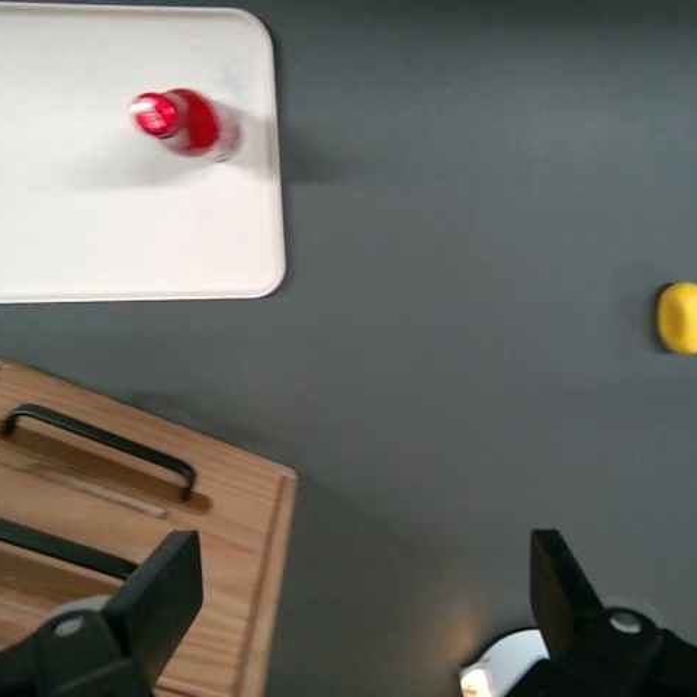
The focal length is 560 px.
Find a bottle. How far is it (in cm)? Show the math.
Position in the image: (195, 127)
Opposite edges: (172, 150), (198, 93)
Span in the image = sqrt((198 - 172)^2 + (150 - 93)^2) = 63 px
Actual span ≈ 4.6 cm
Distance from the camera = focal length * actual span / span in the image = 560 * 4.6 / 63 = 40.9 cm
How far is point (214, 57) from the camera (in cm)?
51.5
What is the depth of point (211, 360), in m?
0.60
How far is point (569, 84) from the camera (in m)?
0.55
